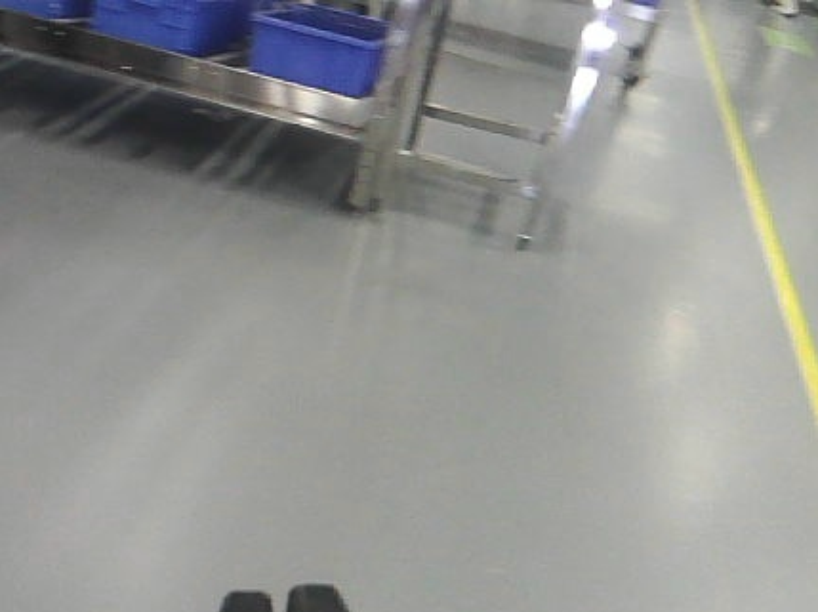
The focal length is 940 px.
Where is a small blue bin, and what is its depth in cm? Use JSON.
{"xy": [313, 46], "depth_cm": 264.2}
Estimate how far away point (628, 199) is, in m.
3.459
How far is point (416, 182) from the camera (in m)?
3.257
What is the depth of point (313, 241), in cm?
272.8
